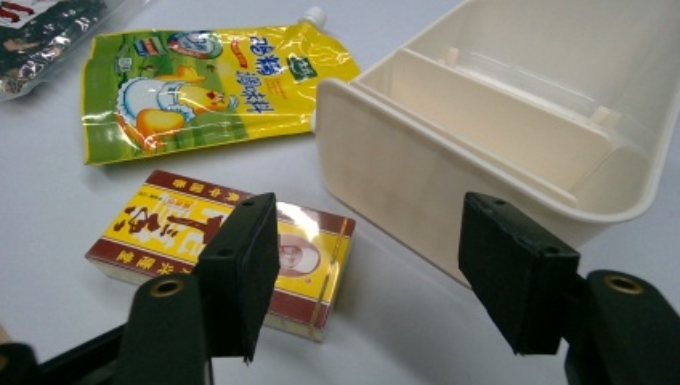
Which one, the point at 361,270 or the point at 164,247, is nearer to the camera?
the point at 164,247

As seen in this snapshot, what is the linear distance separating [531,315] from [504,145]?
15.8cm

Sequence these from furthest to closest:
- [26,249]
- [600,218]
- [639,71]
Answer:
[639,71] → [26,249] → [600,218]

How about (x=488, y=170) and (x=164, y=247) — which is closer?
(x=488, y=170)

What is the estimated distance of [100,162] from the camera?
0.699ft

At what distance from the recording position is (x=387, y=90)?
23.7cm

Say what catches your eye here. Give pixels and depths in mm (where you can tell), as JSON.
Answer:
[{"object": "cream bin", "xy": [481, 151]}, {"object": "yellow-green spouted pouch", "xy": [201, 85], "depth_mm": 253}]

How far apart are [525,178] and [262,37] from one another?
0.832 ft

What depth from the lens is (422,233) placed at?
0.17 metres

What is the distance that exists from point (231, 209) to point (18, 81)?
8.58 inches

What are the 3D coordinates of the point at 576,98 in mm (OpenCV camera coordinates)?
(194, -77, 283)

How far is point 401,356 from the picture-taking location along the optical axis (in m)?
0.17

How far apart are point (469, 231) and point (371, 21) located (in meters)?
0.33

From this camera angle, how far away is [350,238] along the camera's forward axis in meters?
0.18

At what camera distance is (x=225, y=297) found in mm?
68

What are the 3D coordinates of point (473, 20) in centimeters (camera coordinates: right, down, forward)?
(11.3, -14.5, 29.2)

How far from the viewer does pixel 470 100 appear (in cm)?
20.6

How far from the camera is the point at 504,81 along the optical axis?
0.994ft
